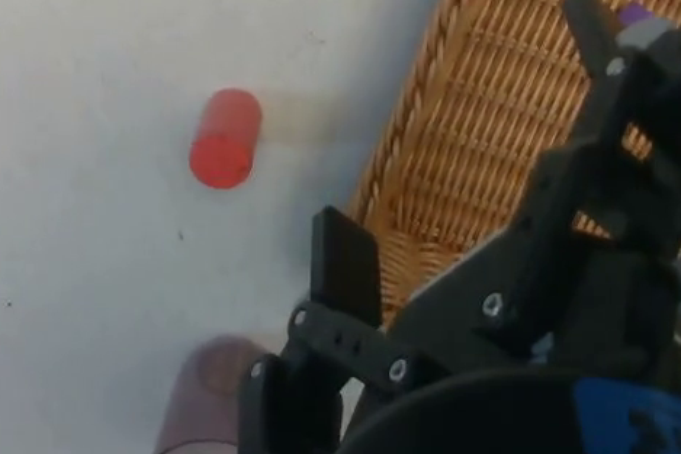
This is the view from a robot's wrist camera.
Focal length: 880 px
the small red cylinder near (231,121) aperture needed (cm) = 3
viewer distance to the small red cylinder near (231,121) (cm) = 41
